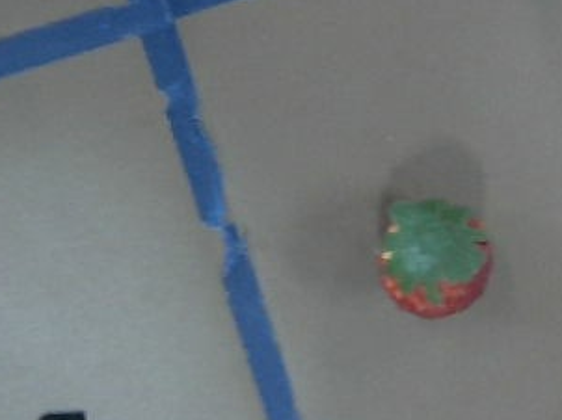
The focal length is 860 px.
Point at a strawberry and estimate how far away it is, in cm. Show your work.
Position in the image: (436, 261)
Opposite edges: (423, 316), (449, 204)
Size in pixels = sqrt((449 - 423)^2 + (316 - 204)^2) = 115 px
True size ≈ 3.0 cm
Distance = focal length * true size / size in pixels = 860 * 3.0 / 115 = 22.4 cm
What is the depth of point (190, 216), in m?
0.236
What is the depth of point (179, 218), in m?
0.235
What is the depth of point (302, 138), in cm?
23.7
